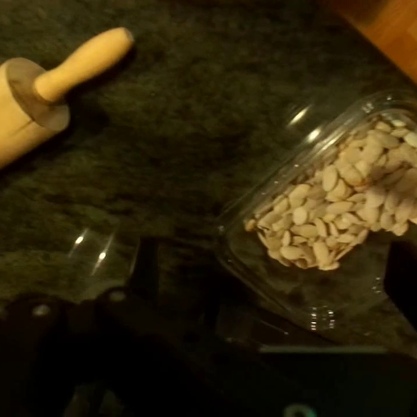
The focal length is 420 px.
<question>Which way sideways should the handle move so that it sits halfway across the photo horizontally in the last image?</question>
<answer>Right.</answer>
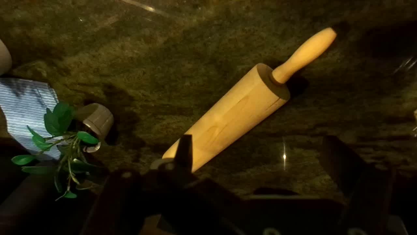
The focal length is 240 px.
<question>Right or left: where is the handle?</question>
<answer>Right.</answer>
